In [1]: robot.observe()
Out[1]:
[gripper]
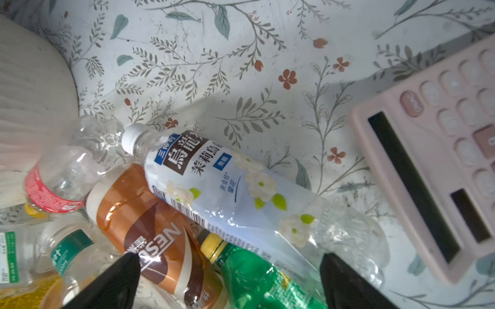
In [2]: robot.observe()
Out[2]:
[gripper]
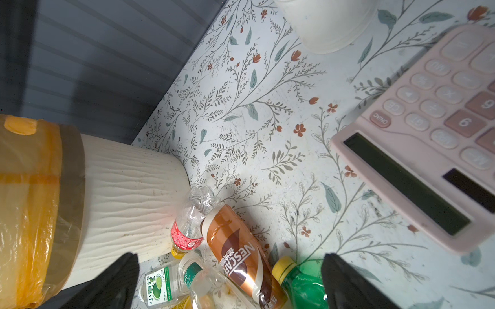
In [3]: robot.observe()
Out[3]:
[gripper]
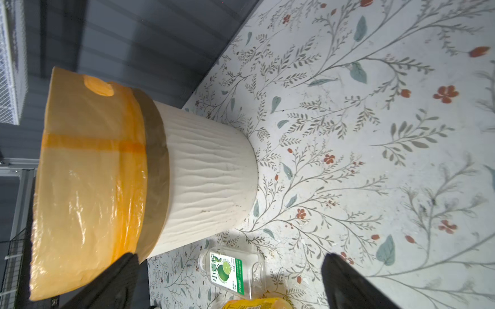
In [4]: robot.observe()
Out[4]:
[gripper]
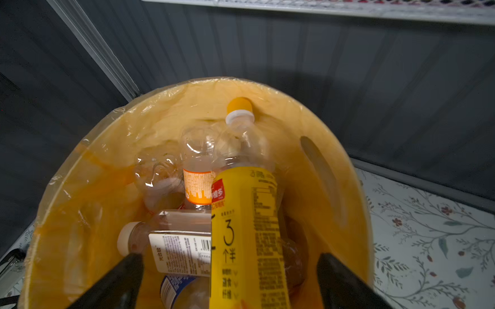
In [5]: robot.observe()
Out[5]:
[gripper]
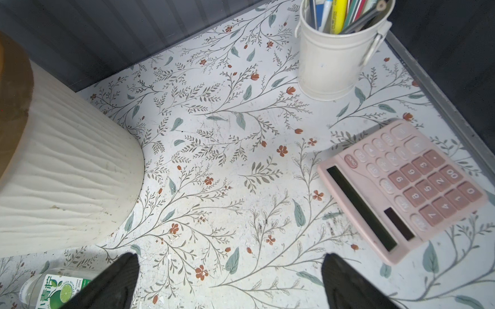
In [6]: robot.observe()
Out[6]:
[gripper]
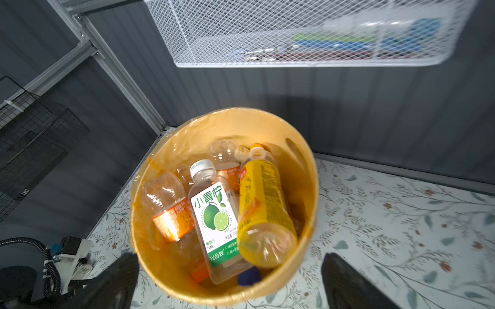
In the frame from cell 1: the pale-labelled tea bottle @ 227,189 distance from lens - 13.0 cm
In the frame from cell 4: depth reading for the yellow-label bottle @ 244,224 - 13.2 cm
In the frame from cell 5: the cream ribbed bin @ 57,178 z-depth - 19.5 cm
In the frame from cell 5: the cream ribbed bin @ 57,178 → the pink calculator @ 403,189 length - 39.7 cm
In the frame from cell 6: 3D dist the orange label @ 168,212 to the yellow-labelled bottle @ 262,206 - 14.0 cm
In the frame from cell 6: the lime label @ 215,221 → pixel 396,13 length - 33.2 cm
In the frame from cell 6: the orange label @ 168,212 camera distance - 26.0 cm
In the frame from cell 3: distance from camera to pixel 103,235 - 17.3 cm
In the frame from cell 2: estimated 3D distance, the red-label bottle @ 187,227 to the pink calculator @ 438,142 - 30.7 cm
